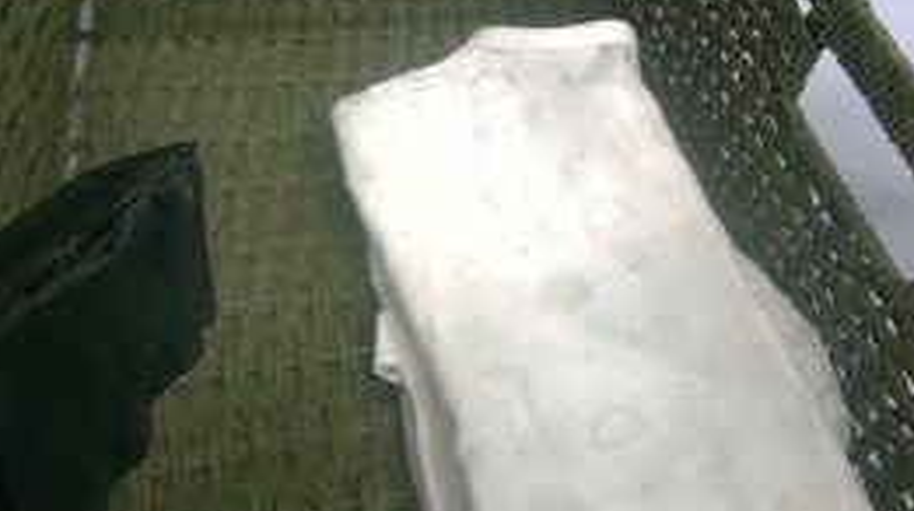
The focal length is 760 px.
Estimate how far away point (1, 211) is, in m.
0.206
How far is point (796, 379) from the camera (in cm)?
24.6
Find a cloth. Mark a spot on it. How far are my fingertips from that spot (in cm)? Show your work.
Where the fingertips would meet: pixel (579, 198), depth: about 11.4 cm
Cloth: pixel (562, 253), depth: about 26.3 cm
Forward = object depth - fingertip depth = 26.3 - 11.4 = 14.9 cm
Right of the fingertips: about 0.7 cm
Down from the fingertips: about 2.9 cm
Total distance = sqrt(forward^2 + right^2 + down^2) = sqrt(14.9^2 + 0.7^2 + 2.9^2) = 15.2 cm
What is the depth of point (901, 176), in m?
0.364
